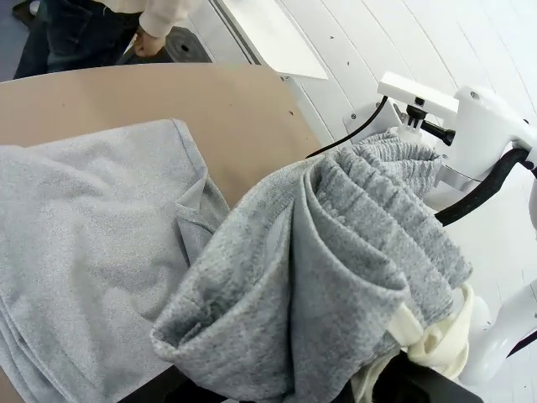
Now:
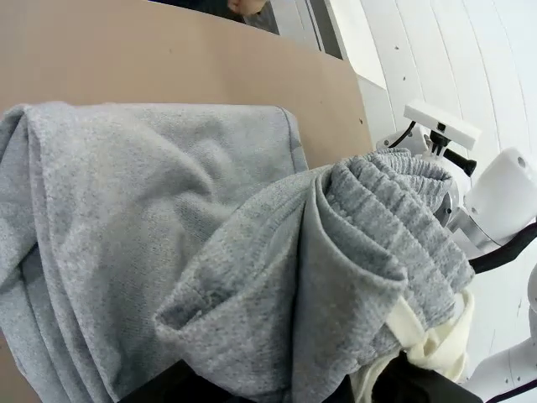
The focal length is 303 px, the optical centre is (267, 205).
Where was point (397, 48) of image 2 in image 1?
[332, 37]
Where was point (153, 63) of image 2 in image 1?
[46, 116]
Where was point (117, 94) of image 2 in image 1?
[23, 142]
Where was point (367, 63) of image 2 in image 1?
[294, 60]
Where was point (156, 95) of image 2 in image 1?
[51, 136]
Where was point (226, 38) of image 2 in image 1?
[108, 80]
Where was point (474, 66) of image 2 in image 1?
[410, 27]
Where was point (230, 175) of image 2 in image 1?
[125, 179]
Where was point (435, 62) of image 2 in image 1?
[372, 37]
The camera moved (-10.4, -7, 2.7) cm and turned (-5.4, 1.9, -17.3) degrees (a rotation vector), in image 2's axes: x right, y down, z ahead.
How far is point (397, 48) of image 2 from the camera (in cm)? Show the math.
Match in image 1: (332, 37)
Lens distortion: too large to triangulate
Estimated depth ≈ 132.1 cm
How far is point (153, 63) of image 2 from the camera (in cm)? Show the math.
Match in image 1: (46, 116)
Lens distortion: too large to triangulate
Estimated depth ≈ 18.4 cm
